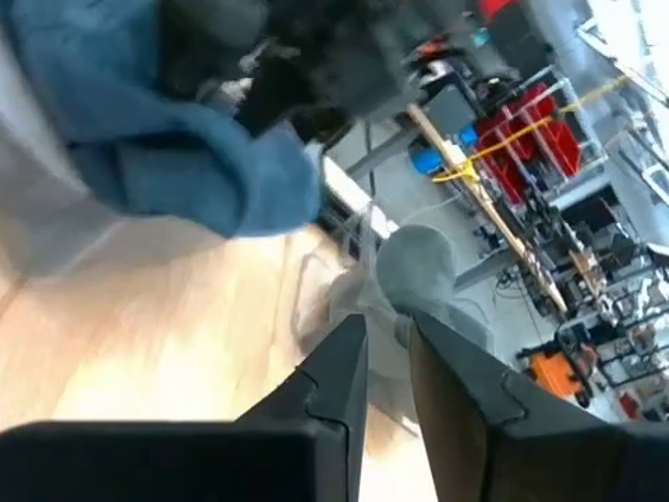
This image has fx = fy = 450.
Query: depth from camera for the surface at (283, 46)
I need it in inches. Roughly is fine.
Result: 10
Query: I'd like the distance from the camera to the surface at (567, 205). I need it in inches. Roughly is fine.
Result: 197
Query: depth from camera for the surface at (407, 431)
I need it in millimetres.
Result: 507
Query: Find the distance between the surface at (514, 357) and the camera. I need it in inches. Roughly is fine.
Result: 154
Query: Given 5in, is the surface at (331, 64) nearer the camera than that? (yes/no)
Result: no
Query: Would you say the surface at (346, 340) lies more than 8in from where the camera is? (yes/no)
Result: no
